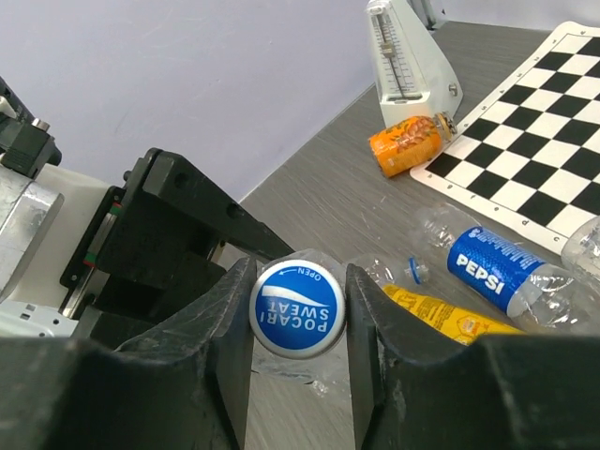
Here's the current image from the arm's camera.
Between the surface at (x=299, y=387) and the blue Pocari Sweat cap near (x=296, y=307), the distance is 0.378 m.
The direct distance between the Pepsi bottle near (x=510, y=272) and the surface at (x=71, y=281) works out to 0.337 m.
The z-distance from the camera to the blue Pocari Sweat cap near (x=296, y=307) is 0.117 m.
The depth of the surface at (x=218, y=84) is 0.707 m.
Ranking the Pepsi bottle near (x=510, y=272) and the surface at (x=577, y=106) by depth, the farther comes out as the surface at (x=577, y=106).
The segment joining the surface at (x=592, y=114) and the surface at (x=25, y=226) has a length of 0.572 m.
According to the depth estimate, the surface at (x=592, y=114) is 0.473 m from the camera.
